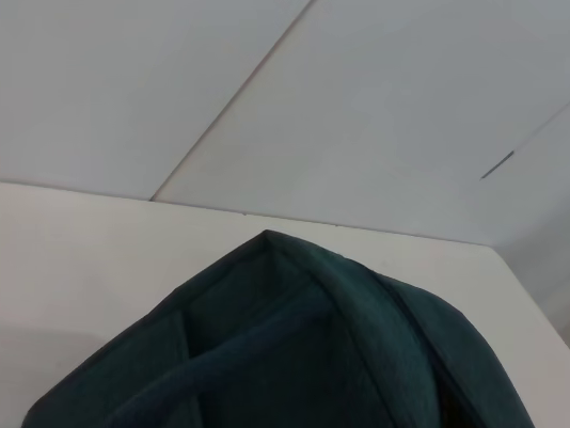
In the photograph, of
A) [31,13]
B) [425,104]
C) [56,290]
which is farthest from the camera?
[425,104]

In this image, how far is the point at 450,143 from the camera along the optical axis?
619 millimetres

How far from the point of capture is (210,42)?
38.6 cm

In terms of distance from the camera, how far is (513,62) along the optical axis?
55.0cm

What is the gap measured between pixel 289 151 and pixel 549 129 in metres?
0.319

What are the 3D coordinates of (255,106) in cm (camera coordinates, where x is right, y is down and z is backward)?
(-2.1, -7.6, -45.3)

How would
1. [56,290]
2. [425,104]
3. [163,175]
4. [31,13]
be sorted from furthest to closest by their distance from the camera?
[425,104], [163,175], [56,290], [31,13]

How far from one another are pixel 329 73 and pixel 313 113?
40 millimetres

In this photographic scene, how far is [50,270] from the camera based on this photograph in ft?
1.262

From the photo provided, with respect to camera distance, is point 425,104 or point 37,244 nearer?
point 37,244

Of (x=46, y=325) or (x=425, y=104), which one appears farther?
(x=425, y=104)

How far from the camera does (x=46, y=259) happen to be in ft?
1.272

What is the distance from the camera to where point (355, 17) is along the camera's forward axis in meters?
0.424

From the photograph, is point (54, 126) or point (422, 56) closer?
point (54, 126)

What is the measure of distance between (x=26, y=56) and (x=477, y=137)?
1.422 feet

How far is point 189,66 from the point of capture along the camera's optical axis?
1.297 ft

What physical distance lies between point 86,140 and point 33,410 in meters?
0.172

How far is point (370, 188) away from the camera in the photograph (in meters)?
0.627

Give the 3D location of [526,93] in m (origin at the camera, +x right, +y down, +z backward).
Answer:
(0.220, -0.110, -0.602)

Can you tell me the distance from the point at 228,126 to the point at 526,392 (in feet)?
1.504

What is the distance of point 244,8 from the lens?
1.235 ft

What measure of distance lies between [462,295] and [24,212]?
520mm

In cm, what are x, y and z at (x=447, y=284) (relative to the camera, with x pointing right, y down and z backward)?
(18.5, 8.0, -74.9)
